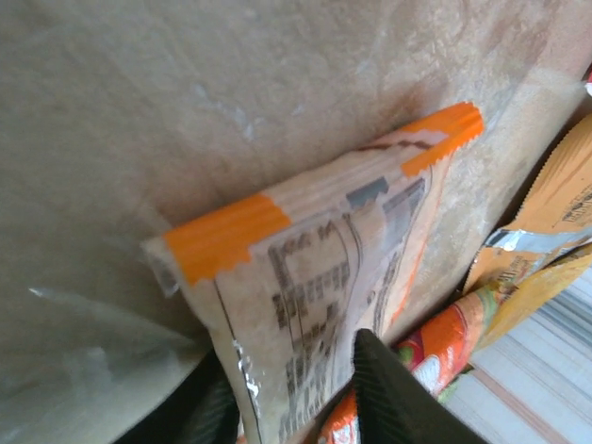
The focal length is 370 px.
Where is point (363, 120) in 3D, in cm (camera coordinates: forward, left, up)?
(8.0, -1.5, 2.2)

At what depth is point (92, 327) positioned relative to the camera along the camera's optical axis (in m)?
0.066

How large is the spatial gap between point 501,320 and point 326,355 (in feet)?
0.909

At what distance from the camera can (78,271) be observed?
57mm

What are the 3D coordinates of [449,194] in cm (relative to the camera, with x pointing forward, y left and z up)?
(13.7, -5.7, 1.0)

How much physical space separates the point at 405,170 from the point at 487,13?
46 mm

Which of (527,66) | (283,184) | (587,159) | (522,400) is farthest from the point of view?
(522,400)

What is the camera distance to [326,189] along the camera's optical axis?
0.070 m

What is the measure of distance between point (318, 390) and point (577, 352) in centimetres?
97.4

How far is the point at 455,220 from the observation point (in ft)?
0.522

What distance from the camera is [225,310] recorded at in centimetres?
5.8

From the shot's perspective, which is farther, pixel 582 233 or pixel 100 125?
pixel 582 233

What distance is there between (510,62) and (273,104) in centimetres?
8.6

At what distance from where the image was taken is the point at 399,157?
7.8cm

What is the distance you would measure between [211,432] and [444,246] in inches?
5.31

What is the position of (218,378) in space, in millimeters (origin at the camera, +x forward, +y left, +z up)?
(70, 15, -30)

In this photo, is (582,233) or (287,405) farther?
(582,233)

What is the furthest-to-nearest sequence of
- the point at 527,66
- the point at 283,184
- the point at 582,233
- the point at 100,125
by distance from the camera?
the point at 582,233, the point at 527,66, the point at 283,184, the point at 100,125

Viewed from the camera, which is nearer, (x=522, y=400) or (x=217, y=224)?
(x=217, y=224)

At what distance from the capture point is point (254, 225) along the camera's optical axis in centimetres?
6.0

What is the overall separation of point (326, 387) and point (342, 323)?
0.024 meters

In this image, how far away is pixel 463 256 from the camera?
0.203 meters

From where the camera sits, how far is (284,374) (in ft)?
0.245
